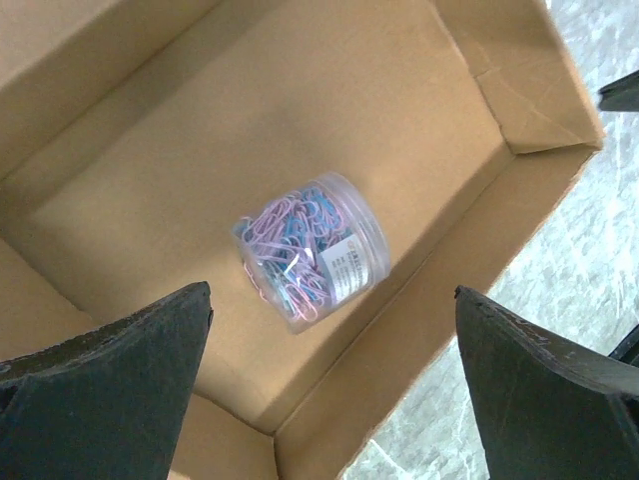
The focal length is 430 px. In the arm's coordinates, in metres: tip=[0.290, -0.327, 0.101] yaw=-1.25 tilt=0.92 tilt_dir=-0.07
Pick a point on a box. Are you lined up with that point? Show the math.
Box: pixel (134, 115)
Spot straight below the gripper: (296, 278)
Gap right in the picture ≈ -0.061 m
Gap up in the picture ≈ 0.071 m
Picture right, in the arm's axes = (cos(yaw), sin(yaw)) = (cos(-1.25), sin(-1.25)) = (0.315, -0.949)
Picture up, in the arm's axes = (-sin(yaw), cos(yaw)) = (0.949, 0.315)
Move = gap right * picture right + gap up * picture up = -0.061 * (0.315, -0.949) + 0.071 * (0.949, 0.315) = (0.048, 0.080) m
Target = tip + move = (0.290, -0.327) + (0.048, 0.080) = (0.338, -0.247) m
Length of the move = sqrt(0.048^2 + 0.080^2) = 0.093 m
Lined up (within 0.02 m)? 0.093 >= 0.02, so no
